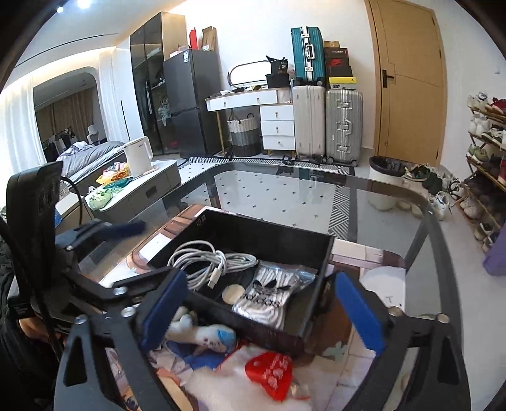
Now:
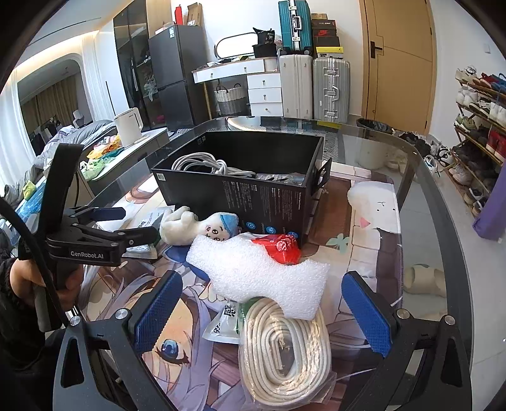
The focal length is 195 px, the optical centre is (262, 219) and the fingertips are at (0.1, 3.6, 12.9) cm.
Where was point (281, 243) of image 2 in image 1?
[273, 379]
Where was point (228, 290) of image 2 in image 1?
out of view
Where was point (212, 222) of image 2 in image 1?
[210, 336]
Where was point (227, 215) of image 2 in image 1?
[225, 331]
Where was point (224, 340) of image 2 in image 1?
out of view
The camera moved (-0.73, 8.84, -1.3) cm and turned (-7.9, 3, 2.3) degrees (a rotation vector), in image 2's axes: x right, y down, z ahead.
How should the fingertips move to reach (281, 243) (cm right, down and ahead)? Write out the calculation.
In image 1: (273, 379)
Lens distortion: too large to triangulate
Depth: about 14.1 cm
Right of the camera = (x - centre x) * depth / focal length = (281 - 262) * 14.1 / 195 = 1.4 cm
Down from the camera = (y - centre y) * depth / focal length = (243 - 219) * 14.1 / 195 = 1.7 cm
From the fingertips = (right, down, depth) - fingertips = (1.4, 1.7, 14.1) - (0.1, 3.6, 12.9) = (1.3, -1.9, 1.2) cm
Between the fingers? no
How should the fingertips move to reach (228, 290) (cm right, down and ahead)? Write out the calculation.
In image 1: out of view, so can't triangulate
Depth: about 11.8 cm
Right of the camera: about -2.2 cm
Down from the camera: about 4.6 cm
From the fingertips = (right, down, depth) - fingertips = (-2.2, 4.6, 11.8) - (0.1, 3.6, 12.9) = (-2.3, 1.0, -1.1) cm
Between the fingers? maybe
